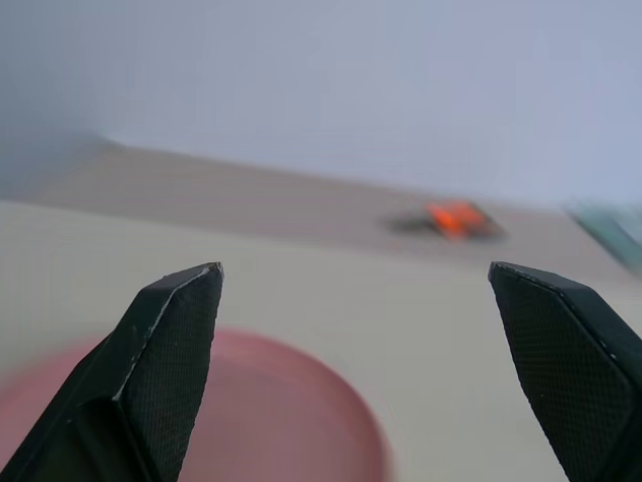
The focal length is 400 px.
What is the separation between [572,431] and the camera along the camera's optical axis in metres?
0.069

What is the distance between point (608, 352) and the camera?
0.062 metres

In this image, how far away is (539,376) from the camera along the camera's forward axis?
0.258 ft

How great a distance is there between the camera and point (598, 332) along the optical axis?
65mm

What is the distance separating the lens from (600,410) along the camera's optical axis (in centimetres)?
6.2

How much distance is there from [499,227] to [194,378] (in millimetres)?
519

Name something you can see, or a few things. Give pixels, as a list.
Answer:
- pink plate (271,434)

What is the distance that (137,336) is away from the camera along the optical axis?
0.065 m

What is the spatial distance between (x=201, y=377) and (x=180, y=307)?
0.019 metres

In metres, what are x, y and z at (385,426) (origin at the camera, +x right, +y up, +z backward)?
(0.039, -0.111, -0.237)

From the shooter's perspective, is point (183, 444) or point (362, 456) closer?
point (183, 444)

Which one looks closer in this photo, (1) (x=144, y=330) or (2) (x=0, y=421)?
(1) (x=144, y=330)

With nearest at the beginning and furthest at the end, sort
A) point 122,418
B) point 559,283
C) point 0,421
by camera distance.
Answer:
point 122,418 < point 559,283 < point 0,421

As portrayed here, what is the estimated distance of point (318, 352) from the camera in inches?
11.10

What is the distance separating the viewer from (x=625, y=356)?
0.198ft

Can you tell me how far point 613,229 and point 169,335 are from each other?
0.641 metres

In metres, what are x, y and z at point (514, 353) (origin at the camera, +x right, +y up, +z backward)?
(0.044, -0.026, -0.090)

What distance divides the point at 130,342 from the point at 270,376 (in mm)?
205
